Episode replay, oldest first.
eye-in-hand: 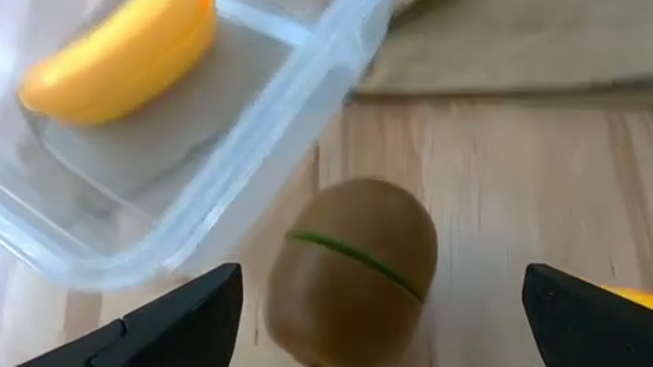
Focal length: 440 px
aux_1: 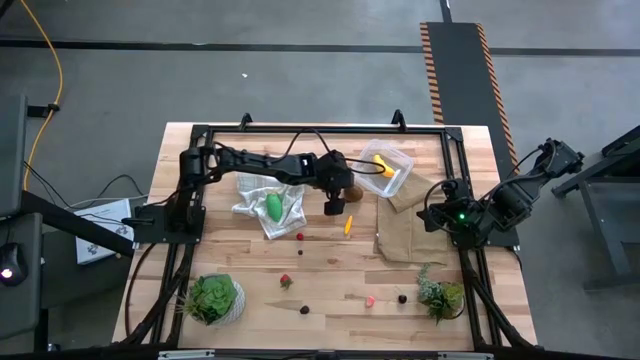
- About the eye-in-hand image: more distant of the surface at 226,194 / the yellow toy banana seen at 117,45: yellow toy banana seen at 117,45
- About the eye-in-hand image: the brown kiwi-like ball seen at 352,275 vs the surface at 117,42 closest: brown kiwi-like ball seen at 352,275
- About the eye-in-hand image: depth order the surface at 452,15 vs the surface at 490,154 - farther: surface at 452,15
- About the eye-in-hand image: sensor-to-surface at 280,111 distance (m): 0.125
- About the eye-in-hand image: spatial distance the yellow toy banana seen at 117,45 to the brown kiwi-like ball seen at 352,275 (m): 0.144
